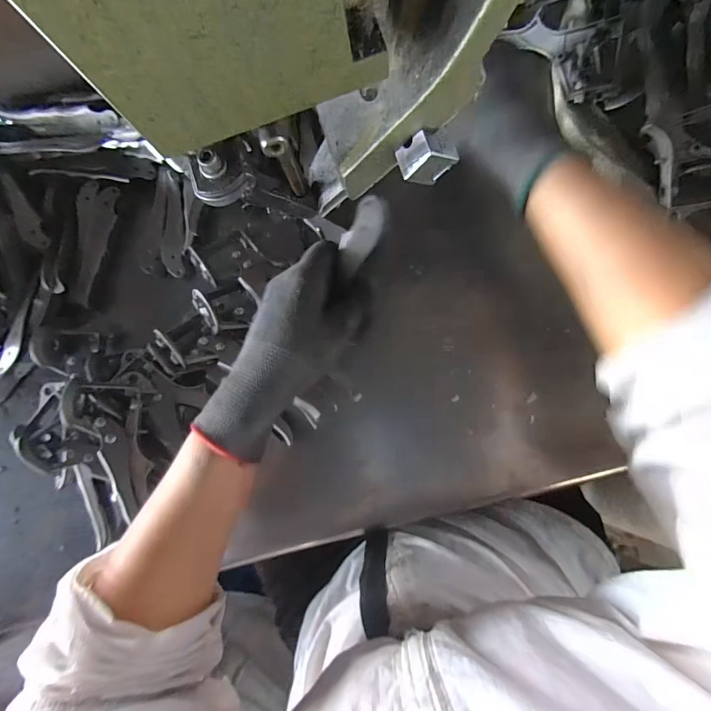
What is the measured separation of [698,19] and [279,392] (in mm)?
475

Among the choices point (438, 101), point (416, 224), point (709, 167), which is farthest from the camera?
point (416, 224)

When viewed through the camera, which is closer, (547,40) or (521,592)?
(521,592)

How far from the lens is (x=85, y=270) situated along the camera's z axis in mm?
397

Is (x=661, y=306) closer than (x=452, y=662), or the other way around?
(x=452, y=662)

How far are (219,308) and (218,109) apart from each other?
0.267 meters

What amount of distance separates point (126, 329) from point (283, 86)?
0.365 metres

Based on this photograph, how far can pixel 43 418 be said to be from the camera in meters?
0.373

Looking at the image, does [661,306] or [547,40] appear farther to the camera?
[547,40]

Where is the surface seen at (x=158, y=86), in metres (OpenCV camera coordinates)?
(-0.060, -0.082, 0.117)

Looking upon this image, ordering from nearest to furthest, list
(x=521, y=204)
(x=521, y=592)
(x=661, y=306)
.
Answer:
(x=661, y=306)
(x=521, y=204)
(x=521, y=592)

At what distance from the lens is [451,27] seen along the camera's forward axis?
140mm

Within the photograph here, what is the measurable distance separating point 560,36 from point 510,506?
450 mm

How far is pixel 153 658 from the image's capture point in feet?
0.676

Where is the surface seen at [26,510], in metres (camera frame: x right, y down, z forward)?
(-0.339, 0.159, 0.395)

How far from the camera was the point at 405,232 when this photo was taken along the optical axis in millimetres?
459

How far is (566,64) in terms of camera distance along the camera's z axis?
34.7 cm

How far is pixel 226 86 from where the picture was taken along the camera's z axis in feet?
0.408

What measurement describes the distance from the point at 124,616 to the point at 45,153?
1.446ft

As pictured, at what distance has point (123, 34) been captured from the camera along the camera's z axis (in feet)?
0.330

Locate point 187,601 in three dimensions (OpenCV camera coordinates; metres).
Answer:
(-0.106, 0.156, 0.243)

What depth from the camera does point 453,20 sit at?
139 millimetres

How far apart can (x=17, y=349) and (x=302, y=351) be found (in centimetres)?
33.2
